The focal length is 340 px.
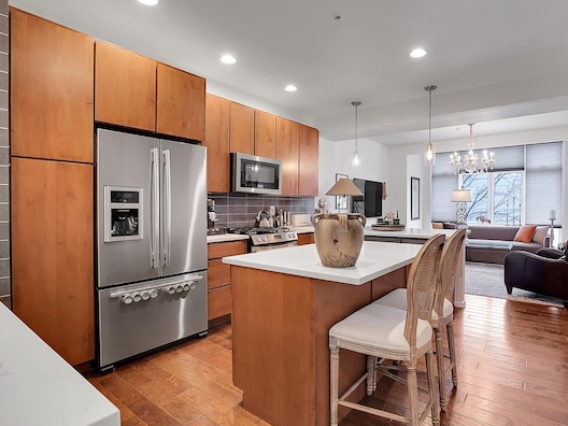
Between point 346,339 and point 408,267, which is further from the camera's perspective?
point 408,267

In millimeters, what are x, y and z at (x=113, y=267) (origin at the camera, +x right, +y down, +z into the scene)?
(-1239, 398, 2562)

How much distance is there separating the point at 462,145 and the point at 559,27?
5523 millimetres

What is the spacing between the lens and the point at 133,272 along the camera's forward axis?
2.66 m

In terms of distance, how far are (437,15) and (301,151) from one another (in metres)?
2.59

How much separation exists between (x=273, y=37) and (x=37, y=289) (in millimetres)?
2624

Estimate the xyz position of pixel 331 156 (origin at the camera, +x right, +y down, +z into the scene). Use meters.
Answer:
(0.92, -1.07, 6.34)

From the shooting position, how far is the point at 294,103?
4.97 m

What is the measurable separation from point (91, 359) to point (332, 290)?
1.90 m

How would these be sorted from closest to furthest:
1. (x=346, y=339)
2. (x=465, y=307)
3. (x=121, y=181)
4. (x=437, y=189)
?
(x=346, y=339) < (x=121, y=181) < (x=465, y=307) < (x=437, y=189)

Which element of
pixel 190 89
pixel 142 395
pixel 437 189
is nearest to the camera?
pixel 142 395

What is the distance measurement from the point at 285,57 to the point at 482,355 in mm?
3213

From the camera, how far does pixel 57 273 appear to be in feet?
7.73

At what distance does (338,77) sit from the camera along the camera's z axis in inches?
152

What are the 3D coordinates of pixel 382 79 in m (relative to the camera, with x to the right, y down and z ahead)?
(1.15, -1.55, 3.84)

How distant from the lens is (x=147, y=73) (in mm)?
2798

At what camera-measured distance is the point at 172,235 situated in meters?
2.88

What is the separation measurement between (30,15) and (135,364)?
8.09 feet

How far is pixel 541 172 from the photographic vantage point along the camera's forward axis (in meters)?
7.04

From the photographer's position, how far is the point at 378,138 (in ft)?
25.9

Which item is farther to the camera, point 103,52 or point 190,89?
point 190,89

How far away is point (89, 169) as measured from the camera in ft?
8.21
